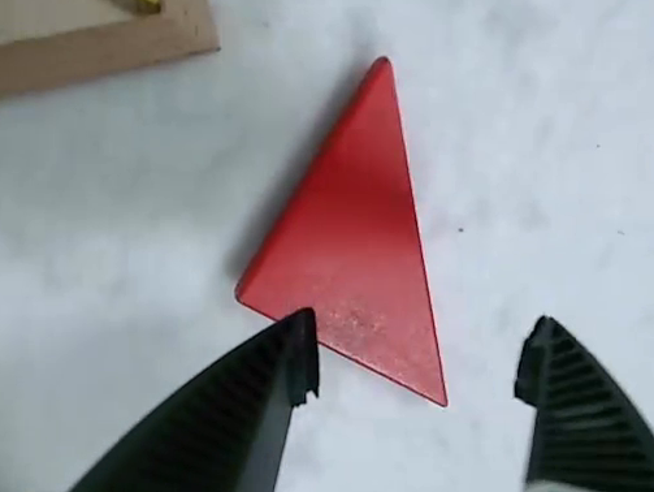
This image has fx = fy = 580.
From the camera's point of view, is the spot at pixel (139, 326) more than 10 centimeters away?
Options: No | Yes
Yes
what depth is the spot at pixel (553, 339) at
Options: 21.7 centimeters | 11.1 centimeters
11.1 centimeters
For the log: distance between the spot at pixel (381, 279) and the spot at pixel (311, 406)?
Options: 4.3 centimeters | 2.4 centimeters | 1.4 centimeters | 0.8 centimeters
4.3 centimeters
I'd like to know the distance between the spot at pixel (460, 350) and the spot at pixel (139, 326).
Options: 8.7 centimeters | 14.7 centimeters
8.7 centimeters
what depth is the spot at pixel (579, 121) at
Options: 24.6 centimeters | 15.4 centimeters
15.4 centimeters
Distance between the spot at pixel (553, 339) and the spot at pixel (397, 181) please
Options: 3.2 centimeters | 5.4 centimeters | 1.9 centimeters
5.4 centimeters
